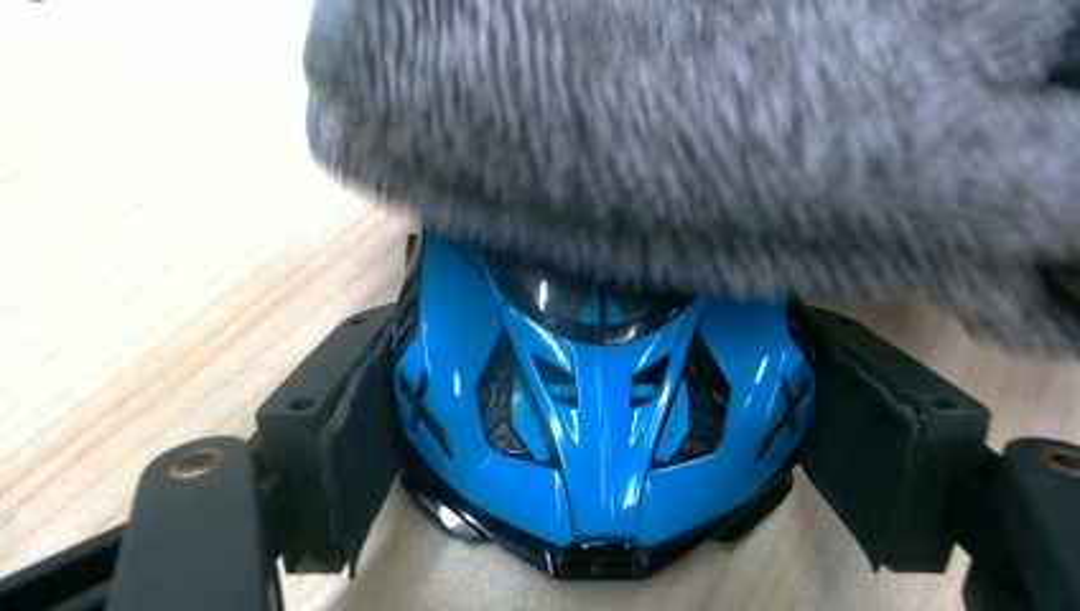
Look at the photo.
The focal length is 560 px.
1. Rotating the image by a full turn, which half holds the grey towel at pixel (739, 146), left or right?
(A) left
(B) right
B
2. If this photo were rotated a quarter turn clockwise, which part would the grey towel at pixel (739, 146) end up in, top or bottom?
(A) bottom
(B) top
A
